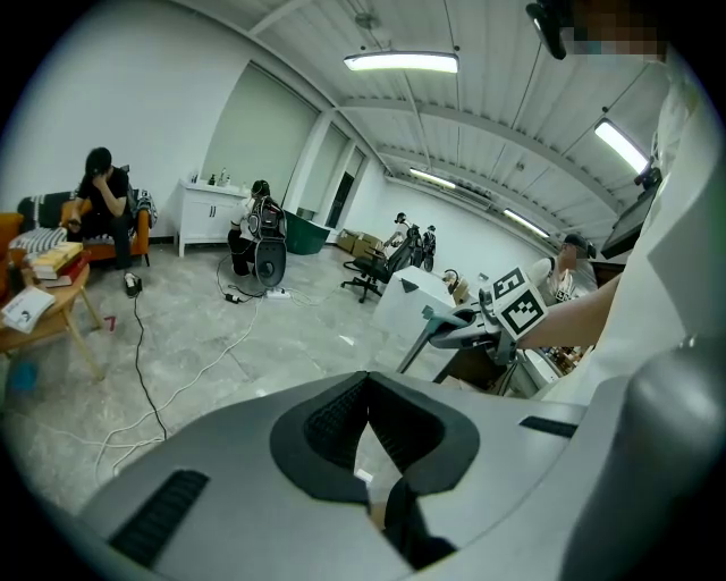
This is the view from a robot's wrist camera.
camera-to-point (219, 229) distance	157 centimetres
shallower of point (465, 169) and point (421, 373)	point (421, 373)
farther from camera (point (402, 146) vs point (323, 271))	point (402, 146)
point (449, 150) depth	253 centimetres
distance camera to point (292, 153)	233 centimetres
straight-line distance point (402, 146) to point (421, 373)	443 centimetres
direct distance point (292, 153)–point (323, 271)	213 centimetres
